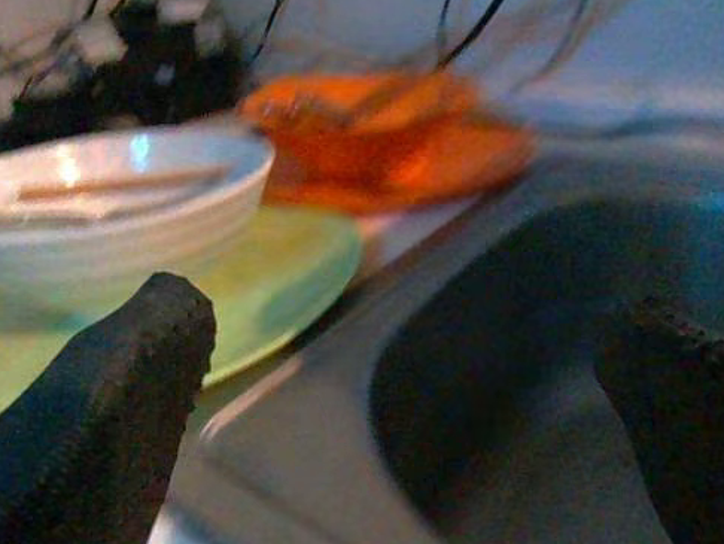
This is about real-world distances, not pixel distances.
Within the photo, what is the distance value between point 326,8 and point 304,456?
0.525m

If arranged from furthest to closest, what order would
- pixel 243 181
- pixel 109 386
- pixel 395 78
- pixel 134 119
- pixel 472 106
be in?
pixel 134 119
pixel 395 78
pixel 472 106
pixel 243 181
pixel 109 386

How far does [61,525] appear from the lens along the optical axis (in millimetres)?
58

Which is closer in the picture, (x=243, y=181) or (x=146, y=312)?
(x=146, y=312)

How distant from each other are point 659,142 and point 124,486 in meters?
0.489

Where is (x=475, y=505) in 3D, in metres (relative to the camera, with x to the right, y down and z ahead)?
(0.068, 0.139, 0.358)

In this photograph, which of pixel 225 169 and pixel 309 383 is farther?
pixel 225 169

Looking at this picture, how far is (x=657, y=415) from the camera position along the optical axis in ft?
0.280

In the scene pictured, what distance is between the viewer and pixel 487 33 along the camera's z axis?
1.682ft

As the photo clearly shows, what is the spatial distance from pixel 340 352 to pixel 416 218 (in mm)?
153

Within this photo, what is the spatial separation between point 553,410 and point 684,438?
0.365m

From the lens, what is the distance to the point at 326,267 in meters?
0.307

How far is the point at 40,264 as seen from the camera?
0.221m

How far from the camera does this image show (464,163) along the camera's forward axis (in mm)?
427

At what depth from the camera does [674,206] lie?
396 millimetres

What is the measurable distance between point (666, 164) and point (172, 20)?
1.710 ft

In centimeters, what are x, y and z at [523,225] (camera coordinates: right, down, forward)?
(10.1, -2.9, 37.7)

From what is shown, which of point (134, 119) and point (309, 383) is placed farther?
point (134, 119)

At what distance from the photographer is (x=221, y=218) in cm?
25.2

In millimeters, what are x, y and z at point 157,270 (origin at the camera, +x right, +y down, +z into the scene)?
(-83, -1, 244)

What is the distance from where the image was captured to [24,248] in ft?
0.700

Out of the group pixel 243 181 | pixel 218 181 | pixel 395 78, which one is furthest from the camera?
pixel 395 78

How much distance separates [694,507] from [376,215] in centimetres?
32.5
